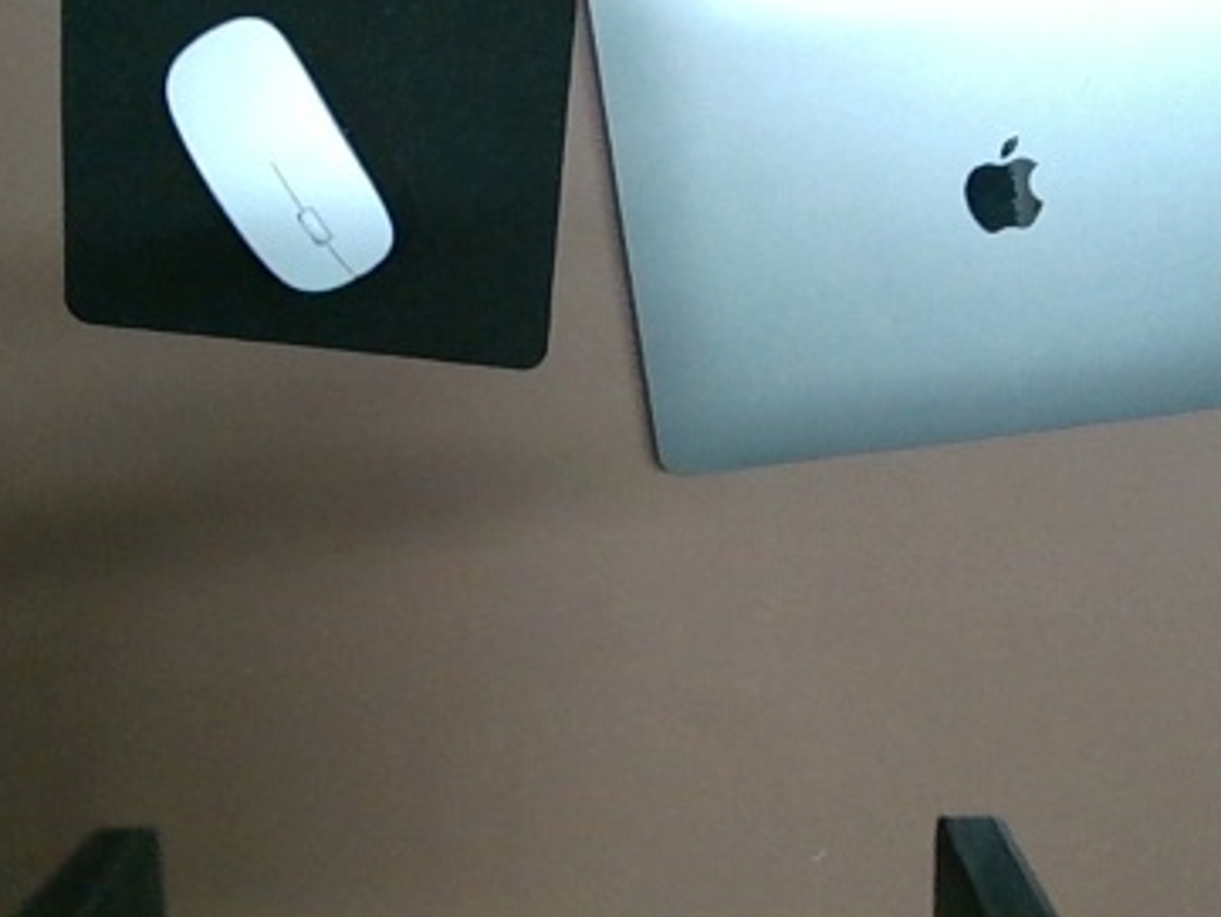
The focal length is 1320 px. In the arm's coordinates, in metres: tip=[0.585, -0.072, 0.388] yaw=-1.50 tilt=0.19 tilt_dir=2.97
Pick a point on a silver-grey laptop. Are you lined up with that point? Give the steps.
Silver-grey laptop: at (1016, 170)
Spot straight below the gripper: (657, 252)
Gap right in the image ≈ 0.144 m
Gap up in the image ≈ 0.032 m
Image right, in the arm's axes = (cos(yaw), sin(yaw)) = (cos(-1.50), sin(-1.50)) = (0.071, -0.997)
Image up, in the arm's axes = (-sin(yaw), cos(yaw)) = (0.997, 0.071)
Move = gap right * image right + gap up * image up = 0.144 * (0.071, -0.997) + 0.032 * (0.997, 0.071) = (0.042, -0.141) m
Goal = tip + move = (0.585, -0.072) + (0.042, -0.141) = (0.627, -0.213) m
Distance to move = sqrt(0.042^2 + (-0.141)^2) = 0.147 m
Lined up (within 0.02 m)? 0.147 >= 0.02, so no
